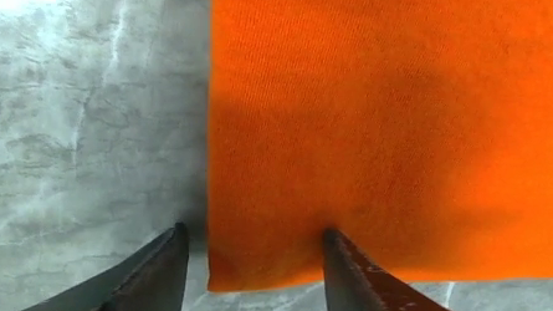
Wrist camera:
For the fingers to line up with the orange cloth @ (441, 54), the hand should shift 4.7 cm to the right.
Only counting the approach direction, the orange cloth is forward of the fingertip plane by 1.9 cm.
